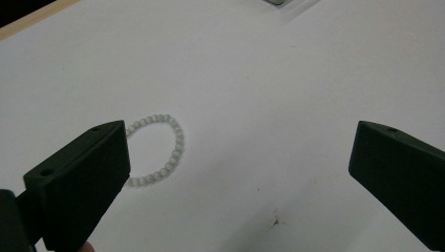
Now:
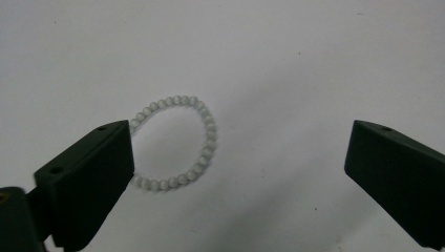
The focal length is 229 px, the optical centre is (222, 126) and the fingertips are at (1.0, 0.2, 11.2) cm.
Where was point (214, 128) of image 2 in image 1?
[182, 136]
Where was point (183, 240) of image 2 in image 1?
[156, 222]
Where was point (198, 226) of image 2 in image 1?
[169, 210]
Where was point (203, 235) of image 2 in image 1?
[172, 217]
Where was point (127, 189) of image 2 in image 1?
[122, 190]
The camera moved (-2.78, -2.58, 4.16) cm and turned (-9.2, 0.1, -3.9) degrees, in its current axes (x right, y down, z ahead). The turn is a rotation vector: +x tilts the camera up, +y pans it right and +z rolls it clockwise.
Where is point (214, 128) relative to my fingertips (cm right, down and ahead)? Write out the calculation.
In image 1: (182, 136)
Lens distortion: small
Without the rotation = (182, 136) rotated by (9.2, -0.1, 3.9) degrees = (182, 96)
Shift in x = 182 - 214 = -32 px
Pixels from centre = 182 - 222 = -40 px
Depth = (focal length × move right - pixels from centre × move ahead) / shift = (229 × (-2.78) - (-40) × 4.16) / (-32) = (-636.62 - (-166.4)) / (-32) = -470.22 / (-32) = 14.7 cm
Right of the camera = (x - centre x) × depth / focal length = (214 - 222) × 14.7 / 229 = -0.5 cm
Down from the camera = (y - centre y) × depth / focal length = (128 - 126) × 14.7 / 229 = 0.1 cm
Offset = (right, down, depth) - fingertips = (-0.5, 0.1, 14.7) - (1.0, 0.2, 11.2) = (-1.5, -0.1, 3.5) cm
Would the fingertips close on that exact spot? no
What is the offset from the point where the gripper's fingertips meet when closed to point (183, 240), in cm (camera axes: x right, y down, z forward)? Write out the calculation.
In image 1: (156, 222)
Lens distortion: small
Without the rotation = (156, 222) rotated by (9.2, -0.1, 3.9) degrees = (154, 177)
Shift in y = 177 - 240 = -63 px
Pixels from centre = 177 - 126 = 51 px
Depth = (focal length × move down - pixels from centre × move ahead) / shift = (229 × (-2.58) - 51 × 4.16) / (-63) = (-590.82 - 212.16) / (-63) = -802.98 / (-63) = 12.7 cm
Right of the camera = (x - centre x) × depth / focal length = (183 - 222) × 12.7 / 229 = -2.2 cm
Down from the camera = (y - centre y) × depth / focal length = (240 - 126) × 12.7 / 229 = 6.3 cm
Offset = (right, down, depth) - fingertips = (-2.2, 6.3, 12.7) - (1.0, 0.2, 11.2) = (-3.2, 6.1, 1.5) cm
Would the fingertips close on that exact spot? no
